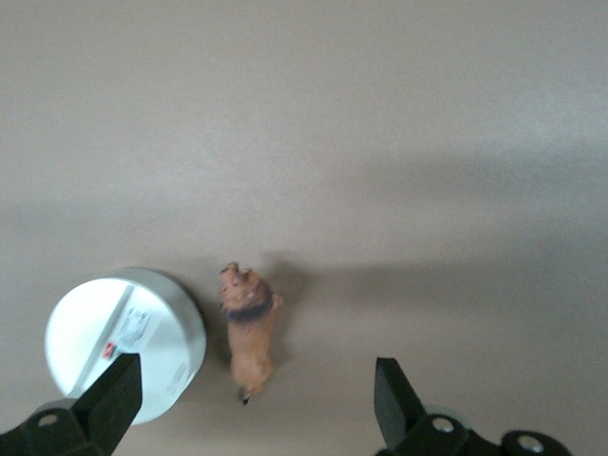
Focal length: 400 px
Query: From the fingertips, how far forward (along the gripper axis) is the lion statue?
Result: Depth-wise, along the approach, the lion statue lies in front of the fingers by 8.5 cm.
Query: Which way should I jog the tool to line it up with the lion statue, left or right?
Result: Relative to the end effector, the lion statue falls on the left.
